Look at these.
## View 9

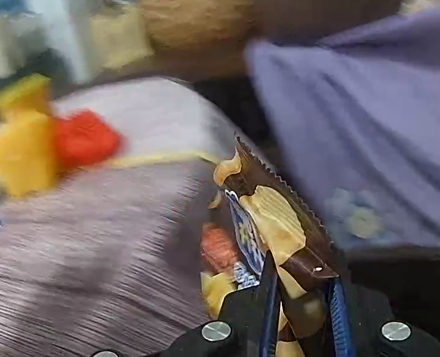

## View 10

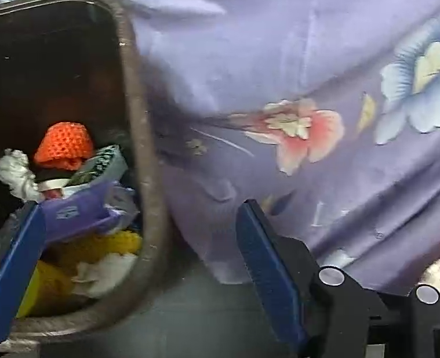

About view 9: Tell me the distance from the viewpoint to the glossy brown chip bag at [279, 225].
About 11.3 centimeters.
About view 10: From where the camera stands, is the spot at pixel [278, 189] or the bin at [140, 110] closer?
The bin at [140, 110] is closer.
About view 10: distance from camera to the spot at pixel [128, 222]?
38.1 centimeters from the camera.
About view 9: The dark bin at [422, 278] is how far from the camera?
Roughly 35.7 centimeters from the viewpoint.
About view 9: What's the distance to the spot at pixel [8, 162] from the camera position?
Depth: 36.9 centimeters.
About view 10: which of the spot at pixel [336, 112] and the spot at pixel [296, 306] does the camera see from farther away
The spot at pixel [336, 112], I'd say.
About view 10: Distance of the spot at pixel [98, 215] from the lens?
I'd say 36.7 centimeters.
